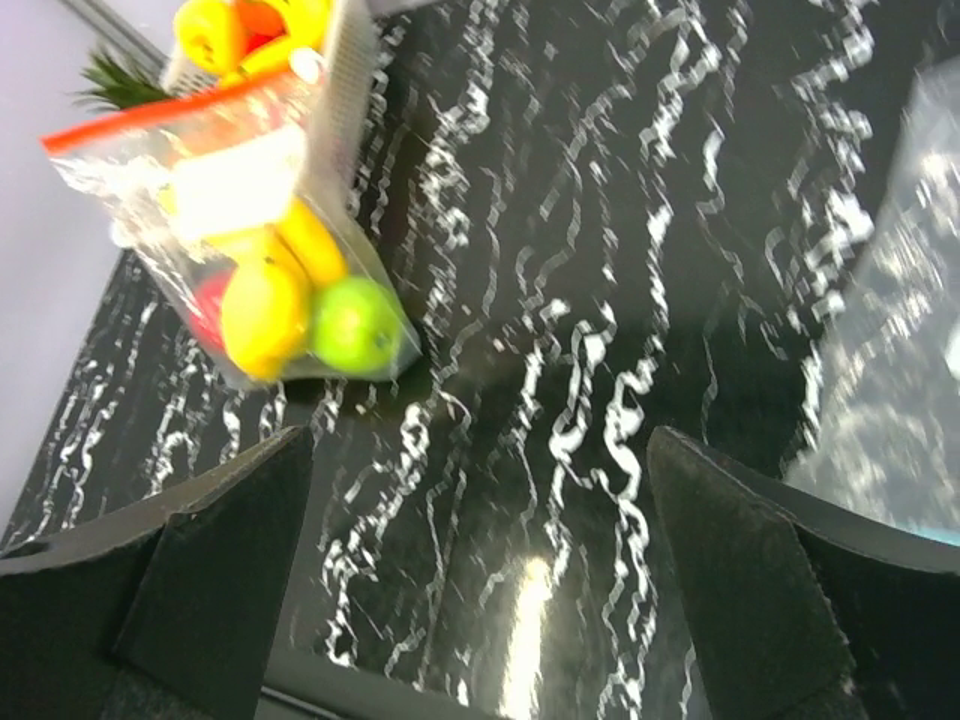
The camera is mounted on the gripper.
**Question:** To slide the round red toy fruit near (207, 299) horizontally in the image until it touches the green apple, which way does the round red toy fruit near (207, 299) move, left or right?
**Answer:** right

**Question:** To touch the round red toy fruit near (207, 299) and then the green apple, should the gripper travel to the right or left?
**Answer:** right

